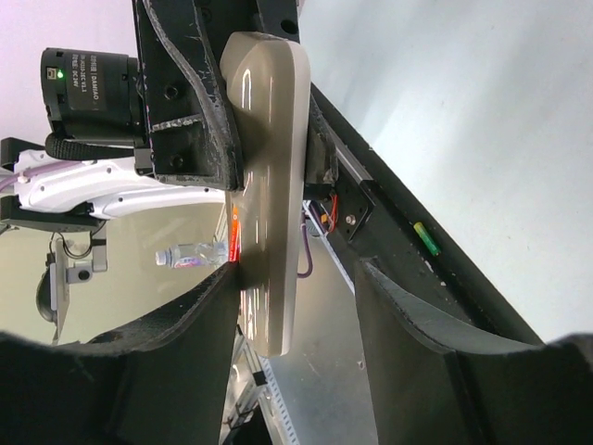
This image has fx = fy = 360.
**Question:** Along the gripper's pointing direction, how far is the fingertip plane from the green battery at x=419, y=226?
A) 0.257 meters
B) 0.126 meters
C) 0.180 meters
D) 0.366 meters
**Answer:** C) 0.180 meters

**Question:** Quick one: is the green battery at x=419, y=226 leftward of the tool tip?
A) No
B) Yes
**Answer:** A) No

